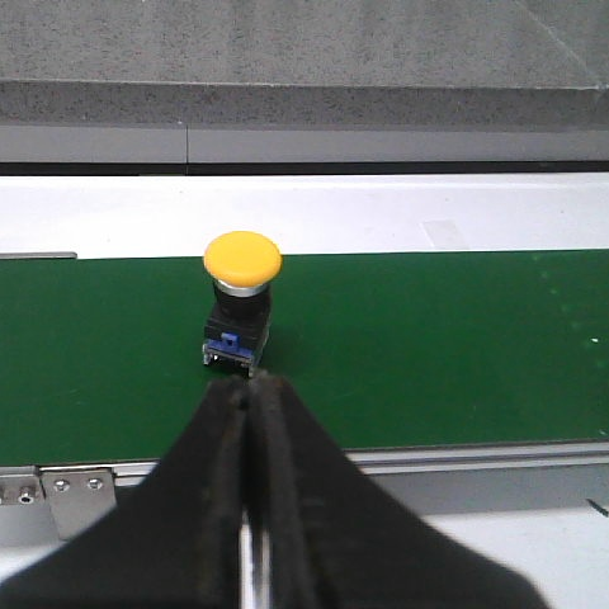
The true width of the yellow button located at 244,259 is 0.038 meters.
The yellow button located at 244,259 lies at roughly 0.306 meters from the camera.
